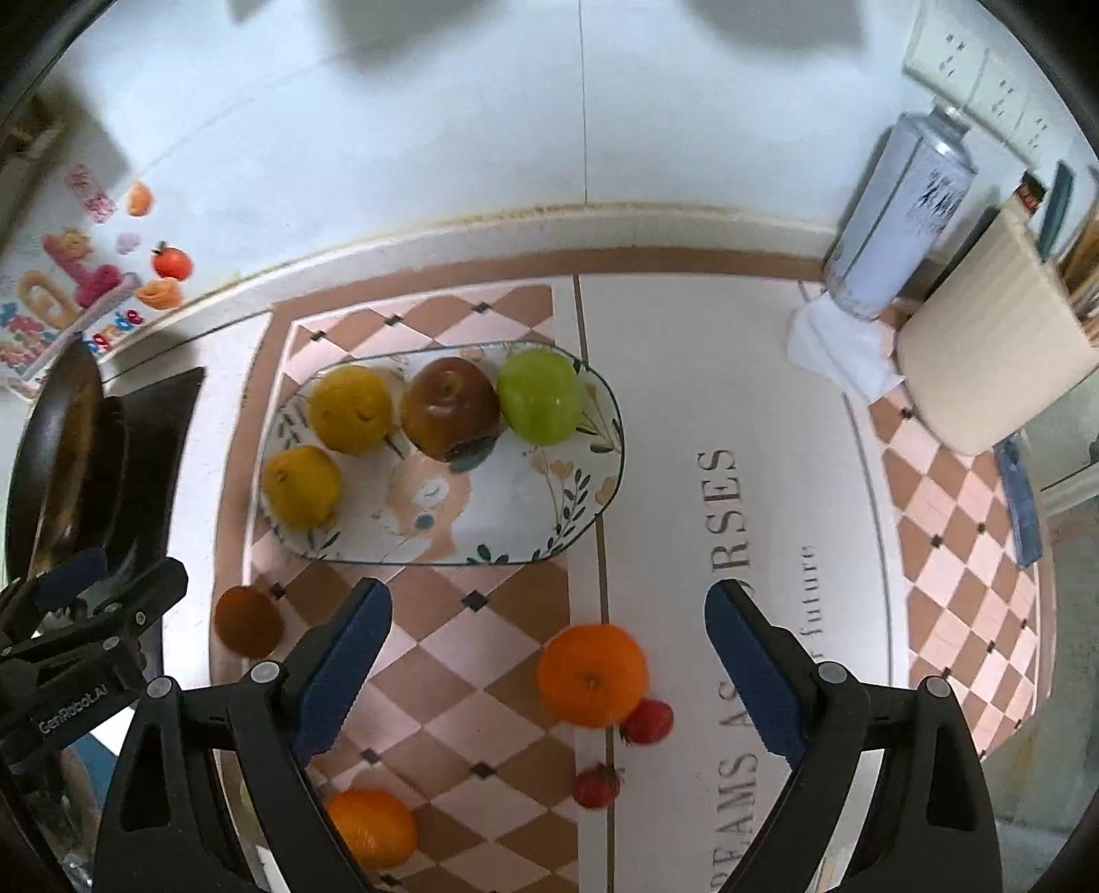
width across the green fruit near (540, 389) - 5.1 cm
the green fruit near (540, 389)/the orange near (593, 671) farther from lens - the green fruit
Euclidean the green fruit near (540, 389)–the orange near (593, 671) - 16.5 cm
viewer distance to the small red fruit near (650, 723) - 21.3 cm
